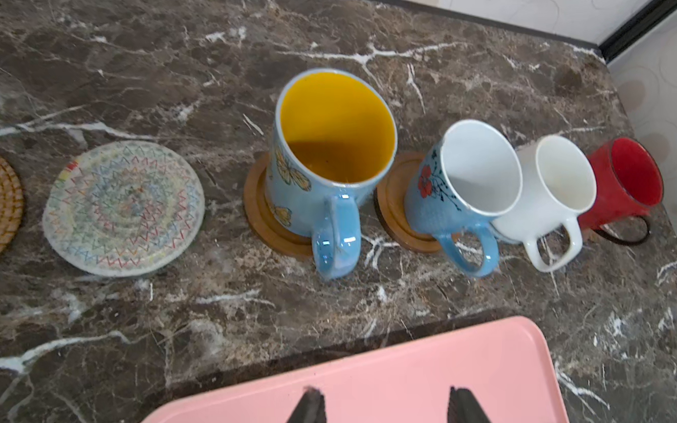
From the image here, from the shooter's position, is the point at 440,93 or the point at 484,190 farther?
the point at 440,93

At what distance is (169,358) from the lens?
0.278 m

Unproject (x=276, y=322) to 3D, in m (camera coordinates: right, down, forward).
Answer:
(-0.050, 0.089, 0.304)

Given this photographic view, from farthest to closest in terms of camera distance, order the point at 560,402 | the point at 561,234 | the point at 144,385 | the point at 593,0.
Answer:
the point at 593,0, the point at 561,234, the point at 560,402, the point at 144,385

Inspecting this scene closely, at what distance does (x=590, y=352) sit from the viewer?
37.0cm

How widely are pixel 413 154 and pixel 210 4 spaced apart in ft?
0.867

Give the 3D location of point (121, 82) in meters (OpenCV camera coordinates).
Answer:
(-0.190, -0.108, 0.341)

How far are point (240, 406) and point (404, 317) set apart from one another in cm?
15.6

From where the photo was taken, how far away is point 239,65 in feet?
1.242

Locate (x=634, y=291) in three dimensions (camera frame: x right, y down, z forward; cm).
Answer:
(40.8, 10.3, 41.8)

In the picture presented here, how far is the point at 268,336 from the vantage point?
0.299 metres

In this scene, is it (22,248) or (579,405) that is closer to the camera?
(22,248)

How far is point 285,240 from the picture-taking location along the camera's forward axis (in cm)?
31.8

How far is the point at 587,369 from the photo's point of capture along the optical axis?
0.362 meters

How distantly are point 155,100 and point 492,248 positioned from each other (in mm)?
324

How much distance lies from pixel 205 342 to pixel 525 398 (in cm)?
31.0

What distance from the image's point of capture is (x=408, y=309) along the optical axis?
33.5 centimetres

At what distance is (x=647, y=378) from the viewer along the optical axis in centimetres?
37.8

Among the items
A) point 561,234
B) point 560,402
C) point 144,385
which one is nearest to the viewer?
point 144,385

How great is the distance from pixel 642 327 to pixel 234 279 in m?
0.507

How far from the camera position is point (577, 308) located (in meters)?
0.386

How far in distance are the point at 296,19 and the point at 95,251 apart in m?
0.305

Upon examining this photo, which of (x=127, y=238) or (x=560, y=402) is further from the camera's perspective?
(x=560, y=402)
